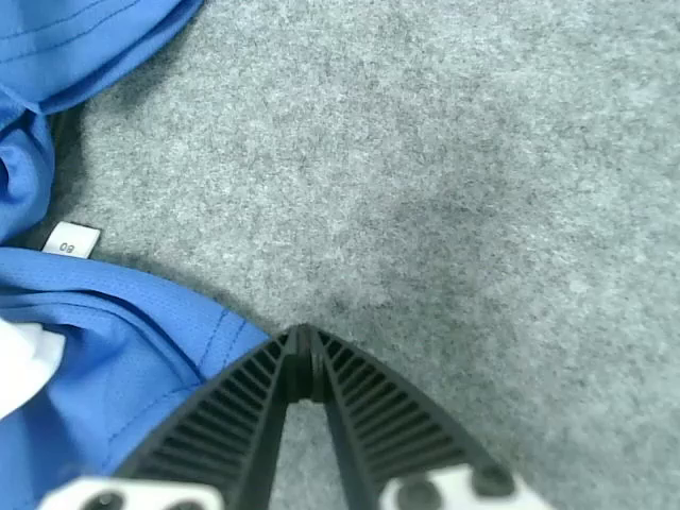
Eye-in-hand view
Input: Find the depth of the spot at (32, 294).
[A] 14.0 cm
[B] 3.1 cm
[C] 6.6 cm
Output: A
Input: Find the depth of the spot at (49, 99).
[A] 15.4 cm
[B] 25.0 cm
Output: A
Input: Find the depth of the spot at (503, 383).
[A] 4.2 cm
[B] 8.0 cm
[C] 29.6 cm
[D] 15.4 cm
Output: D
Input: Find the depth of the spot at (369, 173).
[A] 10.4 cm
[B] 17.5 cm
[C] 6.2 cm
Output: B
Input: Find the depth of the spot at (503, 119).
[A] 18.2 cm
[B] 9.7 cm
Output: A
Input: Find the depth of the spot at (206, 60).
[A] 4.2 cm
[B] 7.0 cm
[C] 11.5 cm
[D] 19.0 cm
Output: D
